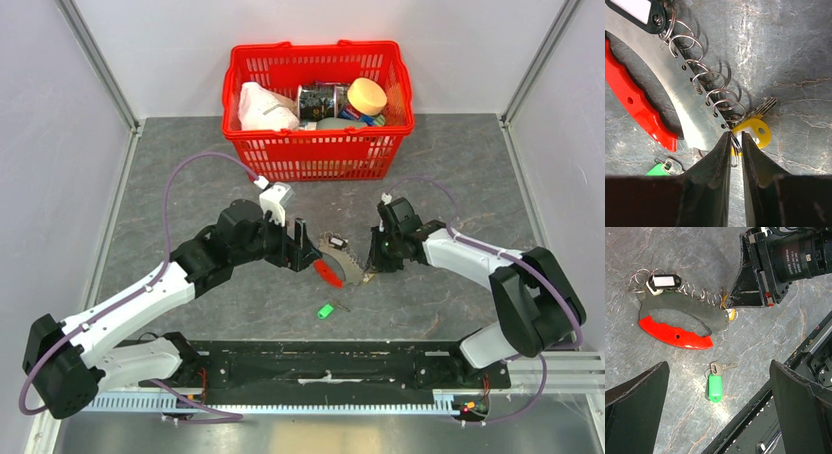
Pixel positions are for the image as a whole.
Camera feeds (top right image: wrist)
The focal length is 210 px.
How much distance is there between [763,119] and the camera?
0.15 meters

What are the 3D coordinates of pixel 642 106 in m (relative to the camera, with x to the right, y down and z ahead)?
(-0.064, -0.006, 0.187)

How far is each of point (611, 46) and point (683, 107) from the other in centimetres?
7.7

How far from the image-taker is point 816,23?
105 millimetres

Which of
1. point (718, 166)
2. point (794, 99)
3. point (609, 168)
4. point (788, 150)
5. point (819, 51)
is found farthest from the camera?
point (609, 168)

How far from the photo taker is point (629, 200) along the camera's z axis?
34 mm

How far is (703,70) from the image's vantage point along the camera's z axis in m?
0.15

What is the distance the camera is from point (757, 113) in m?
0.15

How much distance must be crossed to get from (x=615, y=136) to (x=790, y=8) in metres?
0.23

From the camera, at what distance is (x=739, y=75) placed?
141 millimetres

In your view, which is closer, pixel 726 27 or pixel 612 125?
pixel 726 27

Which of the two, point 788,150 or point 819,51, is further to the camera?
point 788,150

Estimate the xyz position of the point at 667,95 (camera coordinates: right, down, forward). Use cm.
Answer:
(-4.2, -1.5, 18.1)

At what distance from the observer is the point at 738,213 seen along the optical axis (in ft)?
0.75

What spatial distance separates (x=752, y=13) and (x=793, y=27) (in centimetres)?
2.5

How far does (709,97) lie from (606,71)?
3.69 inches

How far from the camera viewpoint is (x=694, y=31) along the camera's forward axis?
0.456 ft
